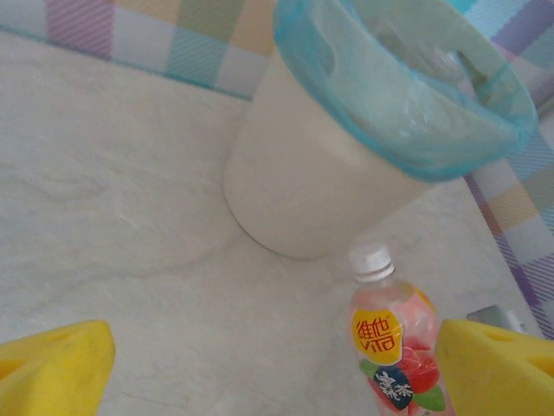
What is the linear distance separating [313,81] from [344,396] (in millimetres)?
359

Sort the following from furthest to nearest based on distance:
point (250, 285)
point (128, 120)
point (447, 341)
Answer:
point (128, 120), point (250, 285), point (447, 341)

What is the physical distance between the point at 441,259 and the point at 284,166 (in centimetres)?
43.2

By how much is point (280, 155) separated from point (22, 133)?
0.32m

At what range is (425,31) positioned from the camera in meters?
0.43

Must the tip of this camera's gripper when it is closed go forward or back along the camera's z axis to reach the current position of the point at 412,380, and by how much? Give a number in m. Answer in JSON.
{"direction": "forward", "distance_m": 0.150}

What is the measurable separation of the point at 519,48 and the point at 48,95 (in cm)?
80.6

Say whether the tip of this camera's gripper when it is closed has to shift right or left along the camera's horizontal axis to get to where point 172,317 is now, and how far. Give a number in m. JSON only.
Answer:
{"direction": "left", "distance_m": 0.110}

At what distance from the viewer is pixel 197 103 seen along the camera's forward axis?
0.57 metres

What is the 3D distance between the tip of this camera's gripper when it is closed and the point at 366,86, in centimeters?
21.3

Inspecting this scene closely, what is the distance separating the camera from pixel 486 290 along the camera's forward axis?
641mm

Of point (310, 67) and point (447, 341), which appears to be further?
point (310, 67)

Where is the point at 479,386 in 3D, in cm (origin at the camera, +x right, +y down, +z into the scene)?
(4.7, 4.0, 7.5)

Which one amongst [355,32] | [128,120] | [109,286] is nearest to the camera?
[355,32]

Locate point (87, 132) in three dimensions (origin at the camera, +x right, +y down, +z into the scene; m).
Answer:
(-0.245, -0.102, 0.449)

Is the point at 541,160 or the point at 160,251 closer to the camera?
the point at 160,251

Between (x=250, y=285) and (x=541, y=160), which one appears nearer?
(x=250, y=285)

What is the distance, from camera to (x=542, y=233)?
73.5 cm

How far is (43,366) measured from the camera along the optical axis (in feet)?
0.22

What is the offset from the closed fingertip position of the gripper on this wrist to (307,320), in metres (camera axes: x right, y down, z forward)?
(0.046, 0.109, 0.349)

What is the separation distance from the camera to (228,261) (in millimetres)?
437

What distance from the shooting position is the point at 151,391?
1.072 ft

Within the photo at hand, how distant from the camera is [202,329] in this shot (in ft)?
1.24

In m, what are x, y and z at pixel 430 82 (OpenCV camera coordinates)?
(0.111, -0.089, 0.237)

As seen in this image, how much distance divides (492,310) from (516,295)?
553mm

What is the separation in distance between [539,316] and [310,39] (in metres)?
0.79

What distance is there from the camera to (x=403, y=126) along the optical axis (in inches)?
10.02
